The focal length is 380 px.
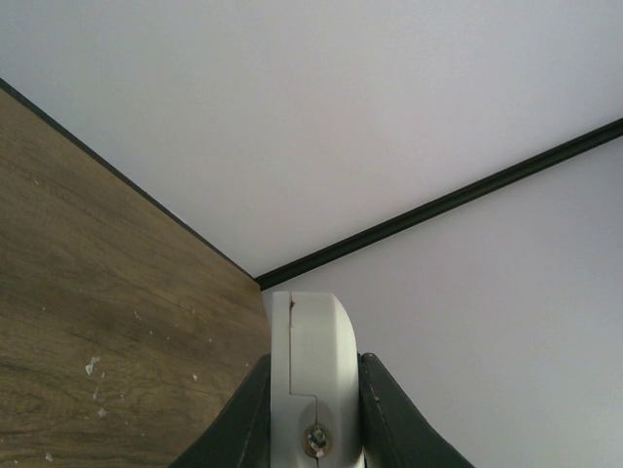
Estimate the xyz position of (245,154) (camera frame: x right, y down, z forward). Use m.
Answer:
(-0.119, -0.141, 0.650)

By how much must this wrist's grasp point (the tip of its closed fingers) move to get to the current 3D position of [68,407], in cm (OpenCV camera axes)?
(-21.7, 11.3, 23.5)

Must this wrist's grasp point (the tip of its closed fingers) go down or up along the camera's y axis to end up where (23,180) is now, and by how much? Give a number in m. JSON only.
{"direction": "up", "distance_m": 0.093}

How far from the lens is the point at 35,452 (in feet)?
0.949

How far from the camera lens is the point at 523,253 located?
2.714 feet

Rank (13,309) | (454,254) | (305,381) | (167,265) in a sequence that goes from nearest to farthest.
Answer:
1. (305,381)
2. (13,309)
3. (167,265)
4. (454,254)

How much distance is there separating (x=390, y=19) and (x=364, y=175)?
0.313 meters

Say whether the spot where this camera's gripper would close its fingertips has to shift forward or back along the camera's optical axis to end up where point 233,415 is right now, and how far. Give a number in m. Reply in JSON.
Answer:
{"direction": "back", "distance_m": 0.031}

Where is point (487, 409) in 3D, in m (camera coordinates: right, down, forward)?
(0.325, 0.324, 0.714)

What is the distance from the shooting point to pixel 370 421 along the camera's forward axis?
6.9 centimetres

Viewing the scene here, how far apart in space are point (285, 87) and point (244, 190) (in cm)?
22.2

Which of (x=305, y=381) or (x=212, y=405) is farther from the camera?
(x=212, y=405)

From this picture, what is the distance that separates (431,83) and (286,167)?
0.944 feet

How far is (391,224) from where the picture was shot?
0.934m

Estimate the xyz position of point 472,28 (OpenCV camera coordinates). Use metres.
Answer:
(0.240, -0.318, 0.576)

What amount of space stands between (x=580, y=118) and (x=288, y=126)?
25.91 inches

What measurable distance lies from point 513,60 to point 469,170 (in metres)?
0.264

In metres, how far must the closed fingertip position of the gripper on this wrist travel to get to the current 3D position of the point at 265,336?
0.762

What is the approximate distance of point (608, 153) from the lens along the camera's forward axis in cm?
86.4

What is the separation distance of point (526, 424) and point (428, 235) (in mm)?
428

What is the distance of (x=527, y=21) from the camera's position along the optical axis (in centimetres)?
59.2

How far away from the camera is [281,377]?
76mm

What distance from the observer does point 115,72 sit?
48.1 centimetres

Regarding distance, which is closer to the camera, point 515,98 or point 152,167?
point 152,167

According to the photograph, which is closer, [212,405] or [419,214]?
[212,405]

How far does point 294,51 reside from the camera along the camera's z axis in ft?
1.722

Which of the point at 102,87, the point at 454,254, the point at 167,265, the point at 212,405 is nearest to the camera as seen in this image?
the point at 102,87
